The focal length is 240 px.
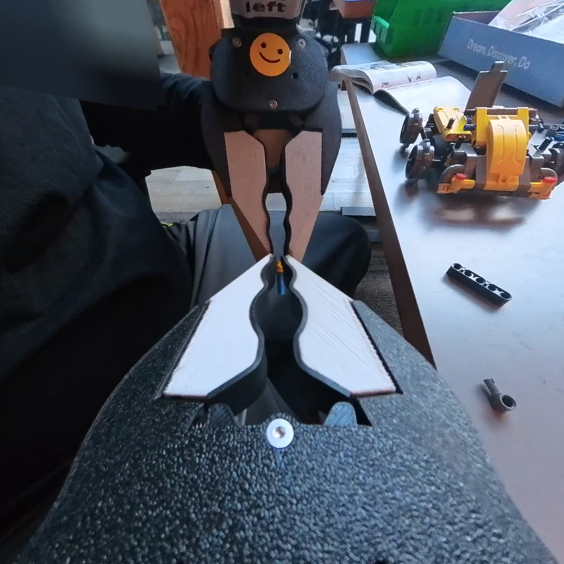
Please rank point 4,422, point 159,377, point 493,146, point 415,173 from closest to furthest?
point 159,377, point 4,422, point 493,146, point 415,173

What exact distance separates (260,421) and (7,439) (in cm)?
16.5

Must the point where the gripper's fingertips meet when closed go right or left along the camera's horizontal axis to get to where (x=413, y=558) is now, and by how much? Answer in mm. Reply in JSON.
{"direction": "right", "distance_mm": 21}

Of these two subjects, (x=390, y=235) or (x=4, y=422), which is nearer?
(x=4, y=422)

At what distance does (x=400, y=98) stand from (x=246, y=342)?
46.9cm

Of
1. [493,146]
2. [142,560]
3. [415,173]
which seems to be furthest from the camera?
[415,173]

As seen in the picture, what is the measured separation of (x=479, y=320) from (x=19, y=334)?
281 millimetres

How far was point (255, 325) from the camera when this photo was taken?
86 mm

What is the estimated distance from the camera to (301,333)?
82mm

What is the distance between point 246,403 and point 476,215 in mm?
256

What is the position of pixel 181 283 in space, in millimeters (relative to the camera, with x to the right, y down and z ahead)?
(-108, 2, 255)

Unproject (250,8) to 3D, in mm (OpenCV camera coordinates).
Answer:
(-18, -155, 134)

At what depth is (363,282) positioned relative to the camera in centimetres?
100.3

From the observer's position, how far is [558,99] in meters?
0.320

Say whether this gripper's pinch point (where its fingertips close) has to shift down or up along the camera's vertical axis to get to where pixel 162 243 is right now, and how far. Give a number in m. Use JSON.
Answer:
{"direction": "up", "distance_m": 0.027}

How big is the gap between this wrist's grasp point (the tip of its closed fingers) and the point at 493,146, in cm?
20.5

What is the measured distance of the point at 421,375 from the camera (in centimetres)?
6.9

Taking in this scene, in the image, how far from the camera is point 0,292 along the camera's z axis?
0.134 meters

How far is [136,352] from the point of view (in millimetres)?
195

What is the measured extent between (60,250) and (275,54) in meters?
0.192

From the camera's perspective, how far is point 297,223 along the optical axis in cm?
15.8

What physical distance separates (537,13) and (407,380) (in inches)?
26.82

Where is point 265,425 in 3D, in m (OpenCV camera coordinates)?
(-0.004, 0.033, 0.054)

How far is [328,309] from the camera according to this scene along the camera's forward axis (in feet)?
0.306

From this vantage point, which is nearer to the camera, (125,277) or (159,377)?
(159,377)

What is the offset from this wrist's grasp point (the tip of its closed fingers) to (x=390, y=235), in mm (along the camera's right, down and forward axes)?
(102, -30, 70)

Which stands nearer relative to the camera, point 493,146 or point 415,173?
point 493,146
